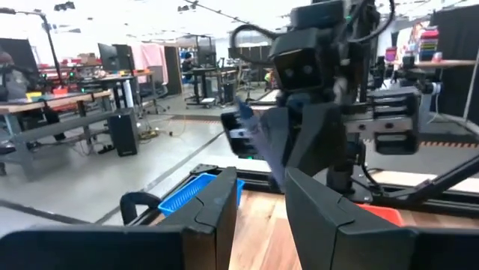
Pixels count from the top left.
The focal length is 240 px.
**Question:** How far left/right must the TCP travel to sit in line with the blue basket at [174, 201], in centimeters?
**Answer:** 14.6 to the left

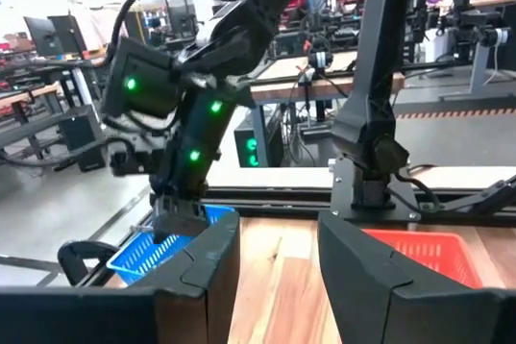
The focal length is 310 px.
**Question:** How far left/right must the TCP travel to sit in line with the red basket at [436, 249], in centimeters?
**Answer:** 19.9 to the right

